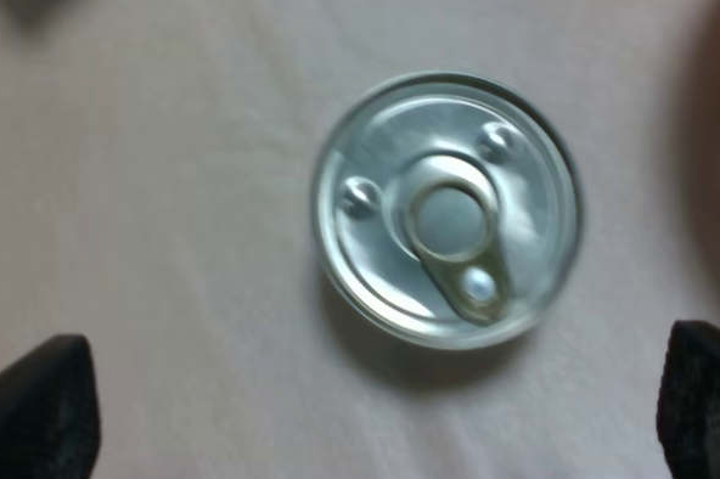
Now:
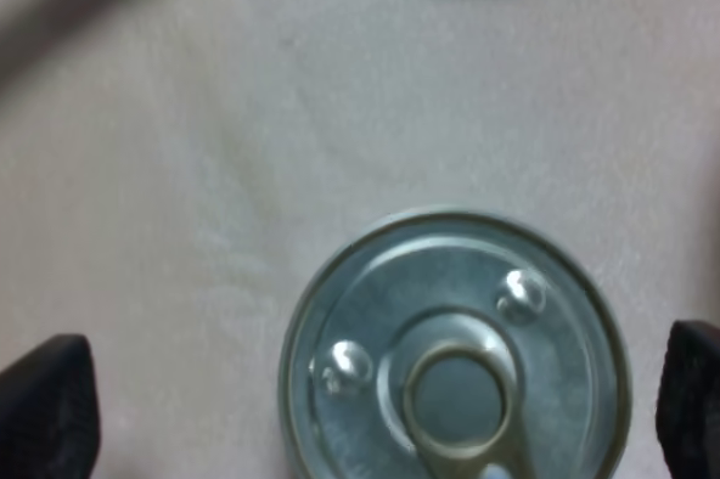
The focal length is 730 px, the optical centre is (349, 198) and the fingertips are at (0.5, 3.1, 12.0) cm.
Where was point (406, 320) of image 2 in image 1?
[407, 160]
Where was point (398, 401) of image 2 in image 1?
[401, 221]
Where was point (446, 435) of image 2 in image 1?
[440, 246]
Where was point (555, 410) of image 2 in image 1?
[525, 228]
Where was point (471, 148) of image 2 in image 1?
[463, 38]
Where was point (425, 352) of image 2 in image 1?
[422, 184]
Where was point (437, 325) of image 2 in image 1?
[431, 164]
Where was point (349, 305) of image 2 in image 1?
[362, 149]
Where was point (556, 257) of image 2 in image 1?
[527, 111]
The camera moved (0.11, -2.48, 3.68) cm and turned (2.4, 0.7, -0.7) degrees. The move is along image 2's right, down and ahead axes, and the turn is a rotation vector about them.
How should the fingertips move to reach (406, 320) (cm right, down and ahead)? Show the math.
In image 1: (407, 160)
Lens distortion: small
Corrected for the turn = (407, 160) rotated by (-2.4, -0.7, 0.7) degrees = (398, 191)
Parallax in y = 191 - 320 = -129 px
Pixels from centre = 191 - 198 = -7 px
Depth = (focal length * move down - pixels from centre * move ahead) / parallax = (730 * (-2.48) - (-7) * 3.68) / (-129) = (-1810.4 - (-25.76)) / (-129) = -1784.64 / (-129) = 13.8 cm
Right of the camera = (x - centre x) * depth / focal length = (406 - 349) * 13.8 / 730 = 1.1 cm
Down from the camera = (y - centre y) * depth / focal length = (320 - 198) * 13.8 / 730 = 2.3 cm
Offset = (right, down, depth) - fingertips = (1.1, 2.3, 13.8) - (0.5, 3.1, 12.0) = (0.6, -0.8, 1.8) cm
Between the fingers? no
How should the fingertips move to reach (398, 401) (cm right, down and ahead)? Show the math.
In image 1: (401, 221)
Lens distortion: small
Corrected for the turn = (401, 221) rotated by (-2.4, -0.7, 0.7) degrees = (392, 252)
Parallax in y = 252 - 401 = -149 px
Pixels from centre = 252 - 198 = 54 px
Depth = (focal length * move down - pixels from centre * move ahead) / parallax = (730 * (-2.48) - 54 * 3.68) / (-149) = (-1810.4 - 198.72) / (-149) = -2009.12 / (-149) = 13.5 cm
Right of the camera = (x - centre x) * depth / focal length = (398 - 349) * 13.5 / 730 = 0.9 cm
Down from the camera = (y - centre y) * depth / focal length = (401 - 198) * 13.5 / 730 = 3.8 cm
Offset = (right, down, depth) - fingertips = (0.9, 3.8, 13.5) - (0.5, 3.1, 12.0) = (0.4, 0.7, 1.5) cm
Between the fingers? maybe
